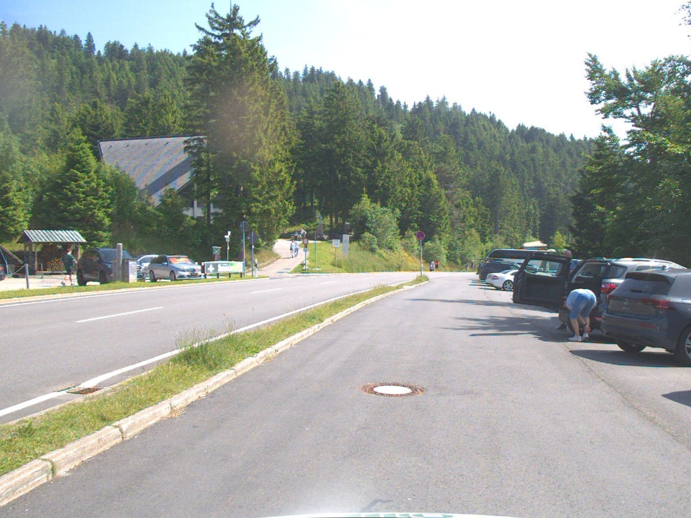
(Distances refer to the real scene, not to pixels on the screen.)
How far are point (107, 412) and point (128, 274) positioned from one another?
21.4 metres

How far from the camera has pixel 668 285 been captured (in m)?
10.8

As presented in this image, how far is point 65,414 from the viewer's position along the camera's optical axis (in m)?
5.97

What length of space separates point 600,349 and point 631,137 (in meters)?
17.9

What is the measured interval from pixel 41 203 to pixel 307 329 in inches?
1808

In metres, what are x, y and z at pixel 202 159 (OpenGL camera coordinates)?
(-14.74, 9.76, -72.18)

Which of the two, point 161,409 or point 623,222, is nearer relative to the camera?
point 161,409

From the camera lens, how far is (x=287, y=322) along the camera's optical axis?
45.6 feet

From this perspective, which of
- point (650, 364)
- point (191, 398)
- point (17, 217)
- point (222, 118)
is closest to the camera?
point (191, 398)

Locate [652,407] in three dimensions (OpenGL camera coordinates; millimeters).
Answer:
(3243, -1497, -7297)

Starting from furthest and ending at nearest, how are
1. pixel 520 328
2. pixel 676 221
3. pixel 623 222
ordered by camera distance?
pixel 623 222, pixel 676 221, pixel 520 328

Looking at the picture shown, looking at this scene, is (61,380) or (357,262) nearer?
(61,380)

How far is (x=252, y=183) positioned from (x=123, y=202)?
11.0 m

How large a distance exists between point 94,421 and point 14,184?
49783mm

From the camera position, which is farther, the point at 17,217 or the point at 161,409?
the point at 17,217

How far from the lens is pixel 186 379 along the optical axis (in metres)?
7.88

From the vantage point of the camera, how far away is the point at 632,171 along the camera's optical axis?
90.5 ft

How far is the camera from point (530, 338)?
13.3 metres

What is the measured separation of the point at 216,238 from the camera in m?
59.9

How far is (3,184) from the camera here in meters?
50.2

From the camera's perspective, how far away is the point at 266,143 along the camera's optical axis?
57.5 m

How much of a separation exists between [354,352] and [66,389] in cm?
463

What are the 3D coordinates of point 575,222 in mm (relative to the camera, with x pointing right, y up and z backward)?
(18258, 2767, -55078)
